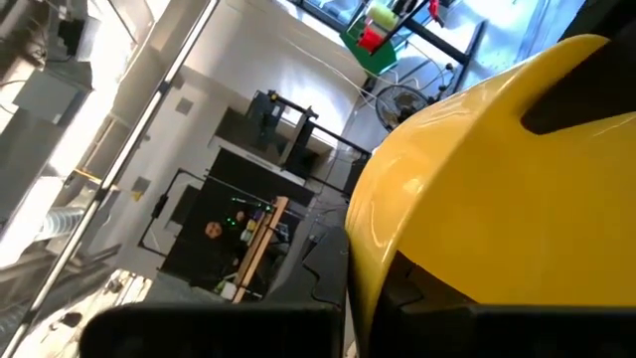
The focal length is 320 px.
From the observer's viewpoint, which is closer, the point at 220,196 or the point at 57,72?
the point at 57,72

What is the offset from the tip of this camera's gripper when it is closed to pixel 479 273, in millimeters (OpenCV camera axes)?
(52, 17, 16)

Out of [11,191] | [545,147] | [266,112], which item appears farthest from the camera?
[266,112]

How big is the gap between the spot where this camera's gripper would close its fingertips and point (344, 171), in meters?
3.579

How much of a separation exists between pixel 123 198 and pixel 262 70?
2342 mm

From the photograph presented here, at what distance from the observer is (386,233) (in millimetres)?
72

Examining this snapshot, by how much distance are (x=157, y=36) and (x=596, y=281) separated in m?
4.684

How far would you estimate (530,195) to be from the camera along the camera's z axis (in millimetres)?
123

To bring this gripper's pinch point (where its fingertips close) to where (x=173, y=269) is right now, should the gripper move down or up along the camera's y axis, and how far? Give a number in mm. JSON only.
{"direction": "down", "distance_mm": 989}

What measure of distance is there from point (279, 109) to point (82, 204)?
2.624m

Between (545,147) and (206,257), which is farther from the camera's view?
(206,257)

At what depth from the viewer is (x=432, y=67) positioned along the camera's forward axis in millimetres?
2989

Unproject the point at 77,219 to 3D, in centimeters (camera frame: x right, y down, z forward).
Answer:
(-279.0, 42.0, 364.3)

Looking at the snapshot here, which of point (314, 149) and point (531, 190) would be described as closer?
point (531, 190)

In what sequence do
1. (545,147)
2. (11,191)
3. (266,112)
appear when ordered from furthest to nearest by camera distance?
(266,112), (11,191), (545,147)

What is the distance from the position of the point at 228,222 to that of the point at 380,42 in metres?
2.535

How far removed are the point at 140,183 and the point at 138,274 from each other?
3.625 feet

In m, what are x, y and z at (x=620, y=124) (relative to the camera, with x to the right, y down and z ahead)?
(0.102, -0.020, 0.109)

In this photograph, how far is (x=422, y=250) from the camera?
0.386ft

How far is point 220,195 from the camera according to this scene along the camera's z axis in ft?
12.365

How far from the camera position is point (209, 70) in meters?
4.065

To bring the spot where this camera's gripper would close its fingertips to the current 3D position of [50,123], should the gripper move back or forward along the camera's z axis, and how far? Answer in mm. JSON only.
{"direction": "forward", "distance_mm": 2530}

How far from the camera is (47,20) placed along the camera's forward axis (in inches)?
105.33

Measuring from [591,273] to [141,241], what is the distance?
4.455 m

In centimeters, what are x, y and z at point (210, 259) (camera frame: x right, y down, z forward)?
(-128.4, 88.6, 372.1)

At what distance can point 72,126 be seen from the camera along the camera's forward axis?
112.39 inches

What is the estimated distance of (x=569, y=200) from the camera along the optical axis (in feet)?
0.394
